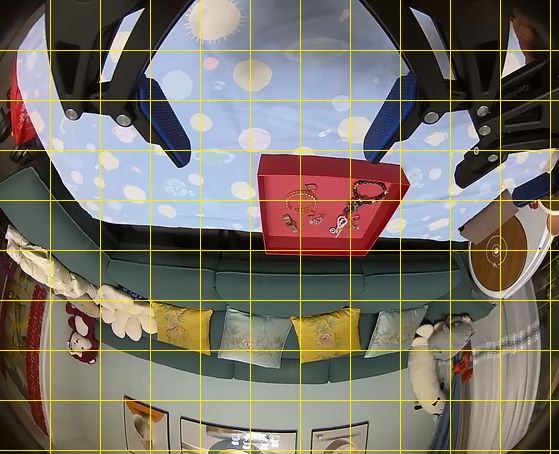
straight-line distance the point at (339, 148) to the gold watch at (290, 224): 0.21 meters.
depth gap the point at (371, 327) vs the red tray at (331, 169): 0.97 meters.
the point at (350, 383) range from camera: 1.32 meters.
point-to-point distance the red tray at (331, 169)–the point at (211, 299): 0.99 meters.
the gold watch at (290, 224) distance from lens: 0.46 meters.
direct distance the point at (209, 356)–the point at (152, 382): 0.70 meters.
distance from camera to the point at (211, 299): 1.05 meters.
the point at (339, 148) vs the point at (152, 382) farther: The point at (152, 382).
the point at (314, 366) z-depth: 1.31 meters.
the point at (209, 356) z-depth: 1.29 meters.
